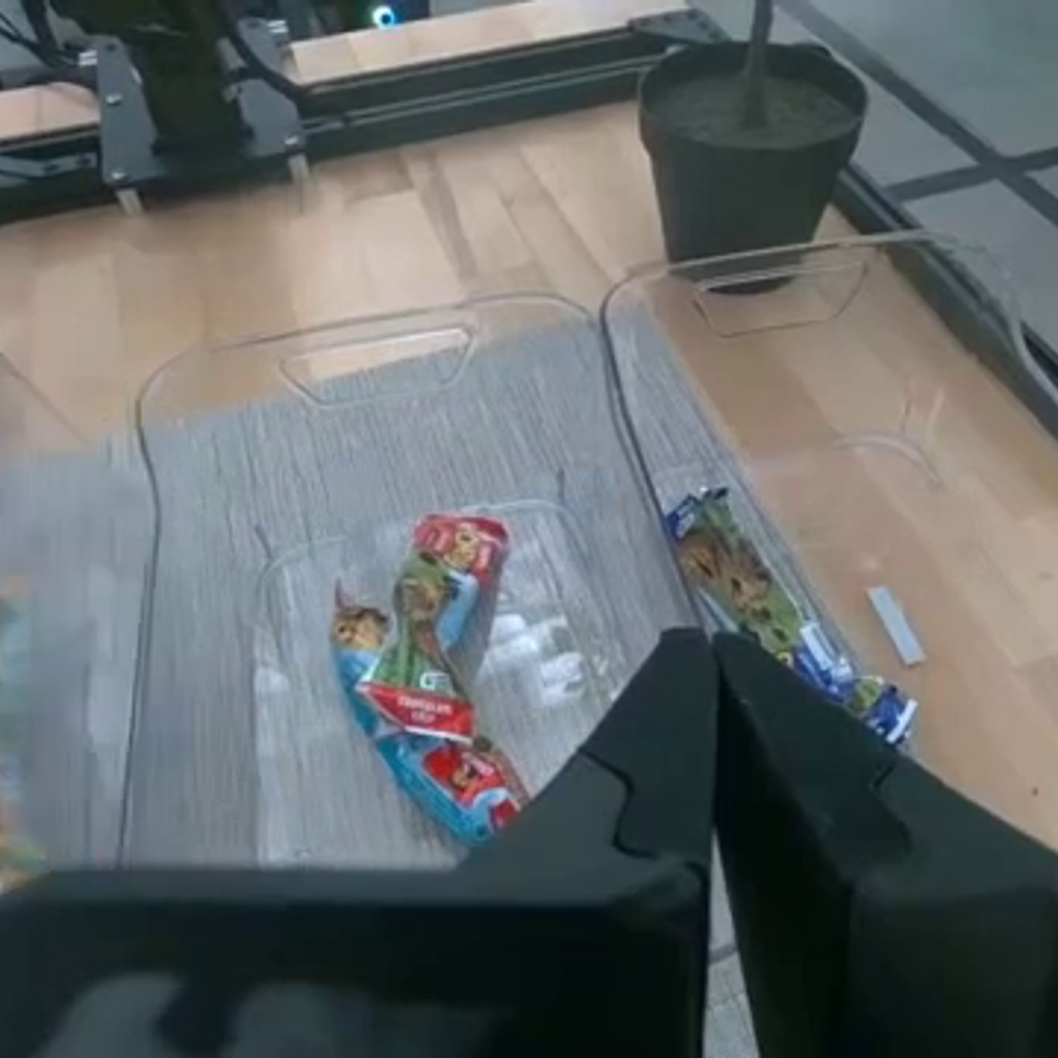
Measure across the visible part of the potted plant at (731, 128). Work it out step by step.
Physical size: about 12.1 cm
Endpoints: (646, 142), (866, 108)
Apparent size = sqrt((866 - 646)^2 + (142 - 108)^2) = 223 px
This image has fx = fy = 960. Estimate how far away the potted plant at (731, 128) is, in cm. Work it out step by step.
Distance = focal length * physical size / apparent size = 960 * 12.1 / 223 = 52.1 cm
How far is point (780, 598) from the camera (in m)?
0.381
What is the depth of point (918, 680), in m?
0.385
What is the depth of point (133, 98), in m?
0.641
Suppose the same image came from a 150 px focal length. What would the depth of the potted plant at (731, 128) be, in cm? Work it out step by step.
Distance = focal length * physical size / apparent size = 150 * 12.1 / 223 = 8.1 cm
